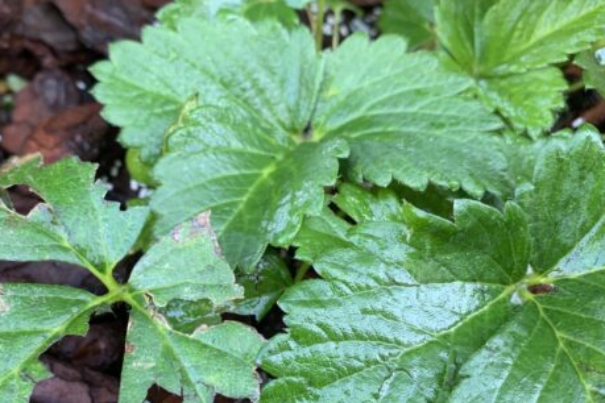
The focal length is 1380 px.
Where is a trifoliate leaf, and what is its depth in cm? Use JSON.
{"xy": [288, 121], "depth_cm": 38.4}
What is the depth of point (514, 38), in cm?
38.9
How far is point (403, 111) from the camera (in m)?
0.374
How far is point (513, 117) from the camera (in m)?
0.380
